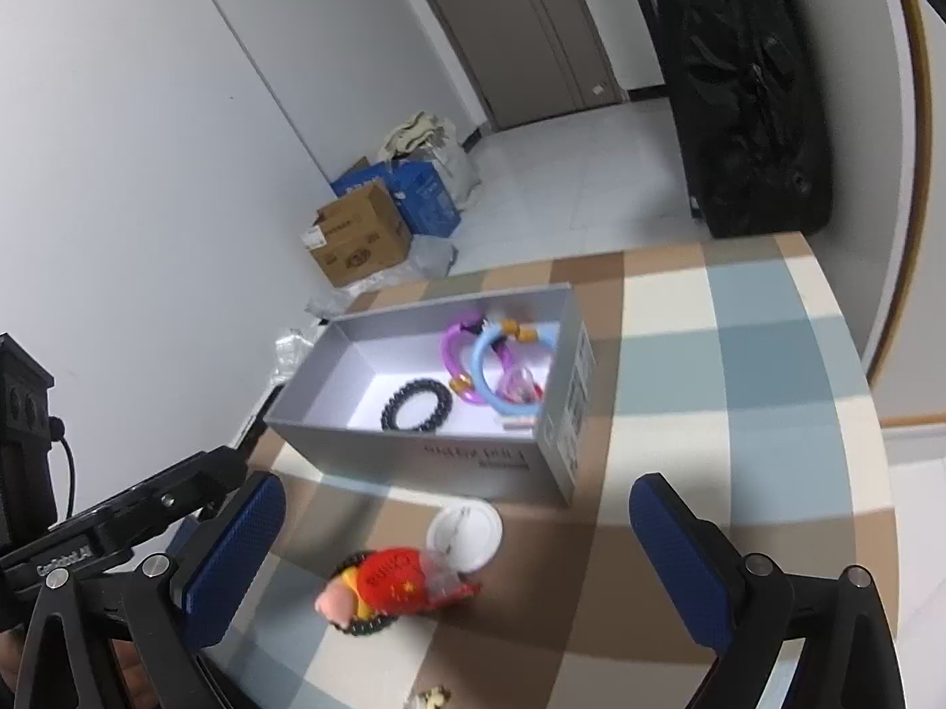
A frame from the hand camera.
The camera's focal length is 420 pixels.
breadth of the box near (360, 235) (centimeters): 29.0
